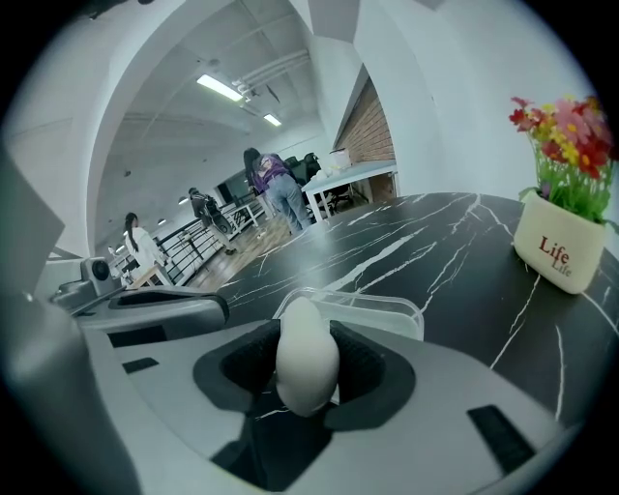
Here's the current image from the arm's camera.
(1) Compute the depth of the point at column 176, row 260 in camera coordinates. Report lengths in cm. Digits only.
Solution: 275.4
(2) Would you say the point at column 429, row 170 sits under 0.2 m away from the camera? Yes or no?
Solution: no
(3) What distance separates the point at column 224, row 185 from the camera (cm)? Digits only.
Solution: 435.7
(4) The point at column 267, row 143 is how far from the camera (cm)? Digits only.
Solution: 392.8
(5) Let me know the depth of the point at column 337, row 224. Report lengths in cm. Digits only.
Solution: 35.3
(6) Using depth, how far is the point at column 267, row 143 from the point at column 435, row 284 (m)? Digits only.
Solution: 5.291
